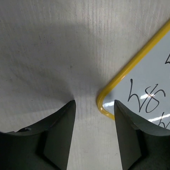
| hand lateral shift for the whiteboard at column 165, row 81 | right: 9 centimeters |
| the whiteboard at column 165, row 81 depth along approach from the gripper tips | 3 centimeters |
